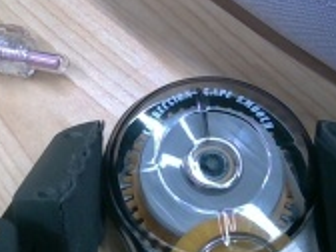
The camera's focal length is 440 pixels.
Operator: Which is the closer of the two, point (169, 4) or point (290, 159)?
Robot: point (290, 159)
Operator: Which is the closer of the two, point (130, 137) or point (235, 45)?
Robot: point (130, 137)
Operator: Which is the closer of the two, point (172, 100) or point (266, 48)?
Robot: point (172, 100)
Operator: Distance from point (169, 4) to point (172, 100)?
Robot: roughly 63 mm
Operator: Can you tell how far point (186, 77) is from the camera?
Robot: roughly 129 mm
